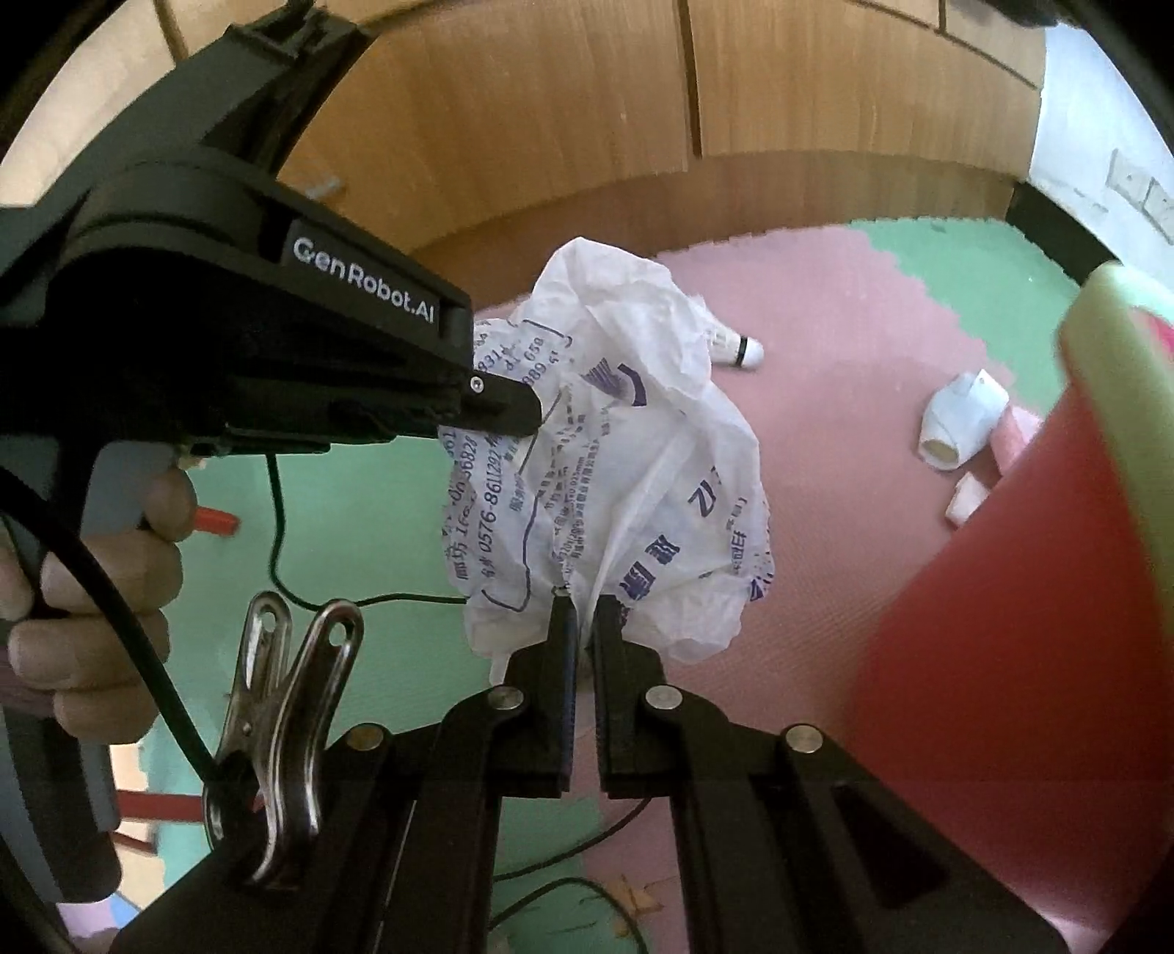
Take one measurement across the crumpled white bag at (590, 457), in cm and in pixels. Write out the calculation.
Real span ≈ 10.2 cm
Opposite edges: (449, 465), (760, 448)
Span in pixels = √((760 - 449)² + (465 - 448)²) = 311 px
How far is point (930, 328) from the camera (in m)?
0.357
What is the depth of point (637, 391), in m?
0.133
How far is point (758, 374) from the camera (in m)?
0.365
